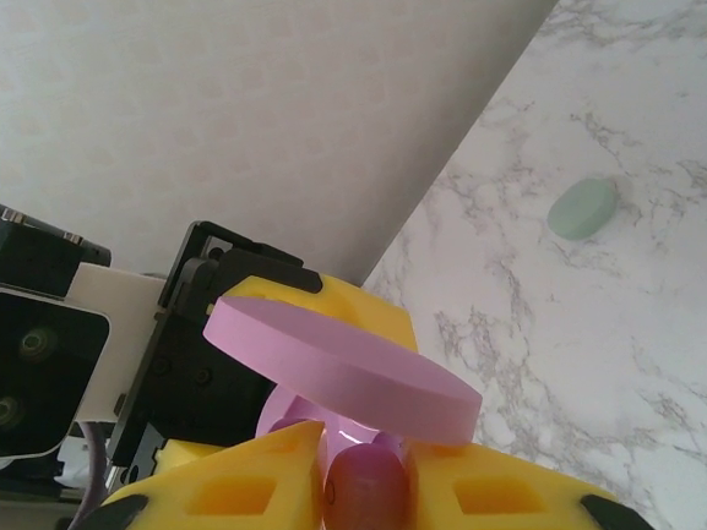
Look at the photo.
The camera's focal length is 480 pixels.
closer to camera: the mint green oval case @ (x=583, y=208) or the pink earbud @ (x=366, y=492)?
the pink earbud
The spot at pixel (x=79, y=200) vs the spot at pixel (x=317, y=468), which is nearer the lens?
the spot at pixel (x=317, y=468)
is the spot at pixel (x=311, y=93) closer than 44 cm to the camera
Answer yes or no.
no
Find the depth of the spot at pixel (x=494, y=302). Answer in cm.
49.6 cm
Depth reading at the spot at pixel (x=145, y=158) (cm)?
58.4 cm
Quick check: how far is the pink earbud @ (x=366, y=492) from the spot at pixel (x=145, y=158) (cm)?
59.1 cm
